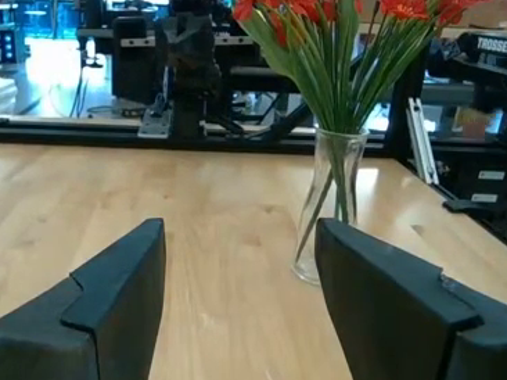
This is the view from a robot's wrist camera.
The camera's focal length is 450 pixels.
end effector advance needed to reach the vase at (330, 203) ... 277 mm
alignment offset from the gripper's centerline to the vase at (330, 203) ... right: 107 mm; down: 115 mm
